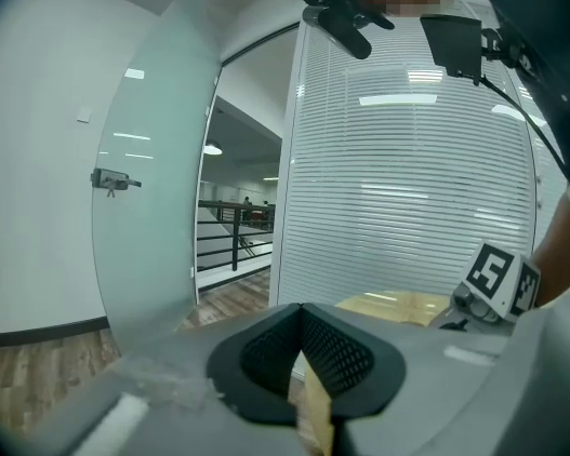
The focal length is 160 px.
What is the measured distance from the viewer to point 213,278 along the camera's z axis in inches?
73.40

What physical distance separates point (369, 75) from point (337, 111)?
10.01 inches

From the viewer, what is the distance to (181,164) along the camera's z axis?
103.0 centimetres

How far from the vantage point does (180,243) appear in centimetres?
114.4

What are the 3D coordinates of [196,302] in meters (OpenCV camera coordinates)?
(-0.853, 0.717, 1.411)

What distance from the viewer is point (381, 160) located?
553mm

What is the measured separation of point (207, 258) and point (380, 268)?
1964mm

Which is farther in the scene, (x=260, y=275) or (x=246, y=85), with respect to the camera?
(x=260, y=275)

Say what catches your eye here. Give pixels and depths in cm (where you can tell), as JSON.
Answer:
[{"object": "lever handle", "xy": [110, 180]}, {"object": "white slatted partition", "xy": [420, 189], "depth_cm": 48.7}, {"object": "frosted glass door", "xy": [155, 189]}]

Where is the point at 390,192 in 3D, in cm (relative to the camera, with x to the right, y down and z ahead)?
(40.5, -13.2, 54.5)

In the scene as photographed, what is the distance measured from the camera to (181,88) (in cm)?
78.9

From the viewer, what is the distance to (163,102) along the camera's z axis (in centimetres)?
66.7

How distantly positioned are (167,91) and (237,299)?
6.023ft

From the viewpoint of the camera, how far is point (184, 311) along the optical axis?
118.7 cm

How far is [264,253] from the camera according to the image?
9.087 feet

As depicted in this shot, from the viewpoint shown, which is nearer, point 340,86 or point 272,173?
point 340,86

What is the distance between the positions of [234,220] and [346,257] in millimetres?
1707

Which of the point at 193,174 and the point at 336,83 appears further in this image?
the point at 193,174
